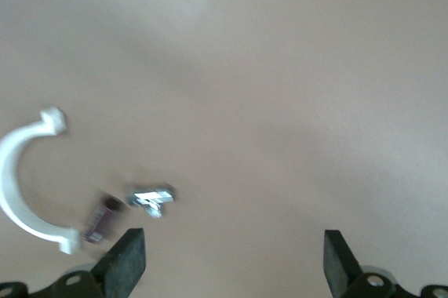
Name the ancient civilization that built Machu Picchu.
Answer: Machu Picchu was built by the Inca civilization.
would 11 centimetres of forward travel leave the gripper short of the white clip located at (9, 176)
Answer: yep
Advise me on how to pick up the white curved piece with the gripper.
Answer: Close the jaws gently across the narrow part of the curved band so it doesn't slip.
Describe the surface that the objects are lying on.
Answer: They are lying on a plain, smooth, greyish-beige surface.
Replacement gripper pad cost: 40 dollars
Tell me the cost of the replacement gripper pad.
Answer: The replacement gripper pad costs 40 dollars.
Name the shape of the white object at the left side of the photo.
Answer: A C-shaped curve
